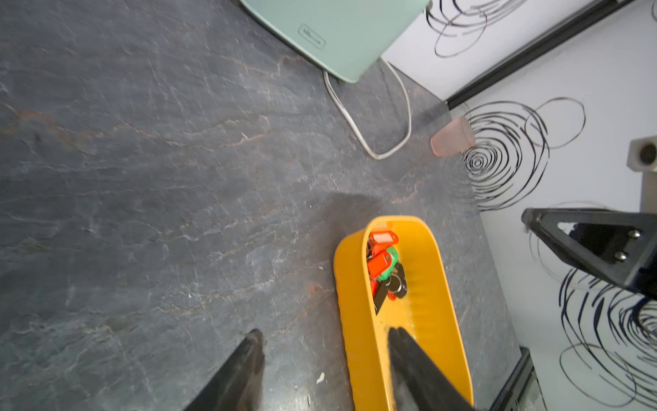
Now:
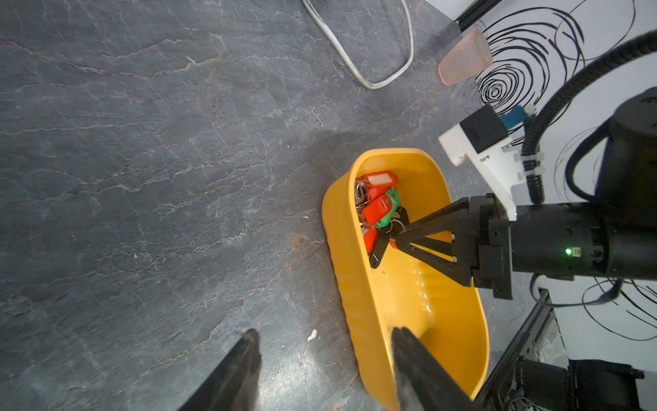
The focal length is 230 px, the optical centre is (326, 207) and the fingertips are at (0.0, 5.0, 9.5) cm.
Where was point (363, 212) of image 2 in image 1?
[368, 266]
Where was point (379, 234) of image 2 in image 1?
[380, 286]
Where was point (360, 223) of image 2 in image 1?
[368, 273]
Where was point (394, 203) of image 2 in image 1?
[393, 259]
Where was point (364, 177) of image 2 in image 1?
[370, 235]
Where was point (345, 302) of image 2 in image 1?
[348, 347]
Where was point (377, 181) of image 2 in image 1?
[380, 239]
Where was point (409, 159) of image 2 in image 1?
[410, 225]
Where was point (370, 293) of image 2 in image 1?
[373, 333]
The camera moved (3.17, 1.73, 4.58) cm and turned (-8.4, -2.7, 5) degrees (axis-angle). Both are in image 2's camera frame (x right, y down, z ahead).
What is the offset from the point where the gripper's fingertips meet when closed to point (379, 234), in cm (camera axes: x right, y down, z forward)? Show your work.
In image 1: (380, 286)
Lens distortion: small
Corrected for the turn = (380, 286) rotated by (8.4, 2.7, -5) degrees = (394, 245)
Parallax in x = 394 - 379 = 15 px
Pixels from centre = 394 - 326 = 68 px
Depth = (focal length * move right - pixels from centre * move ahead) / parallax = (230 * 3.17 - 68 * 4.58) / 15 = (729.1 - 311.44) / 15 = 417.66 / 15 = 27.8 cm
Right of the camera ≈ 6.5 cm
Down from the camera ≈ 3.0 cm
From the fingertips = (right, down, depth) - fingertips = (6.5, 3.0, 27.8) - (0.0, 5.0, 9.5) = (6.5, -2.0, 18.3) cm
Is that point where the fingertips would close? no
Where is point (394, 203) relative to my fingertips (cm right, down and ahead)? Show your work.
In image 1: (393, 259)
Lens distortion: small, but non-square pixels can throw off triangulation
Estimated depth ≈ 28.8 cm
Right of the camera = (x - centre x) * depth / focal length = (394 - 326) * 28.8 / 230 = 8.5 cm
Down from the camera = (y - centre y) * depth / focal length = (203 - 207) * 28.8 / 230 = -0.5 cm
From the fingertips = (right, down, depth) - fingertips = (8.5, -0.5, 28.8) - (0.0, 5.0, 9.5) = (8.5, -5.5, 19.3) cm
Is that point where the fingertips would close? no
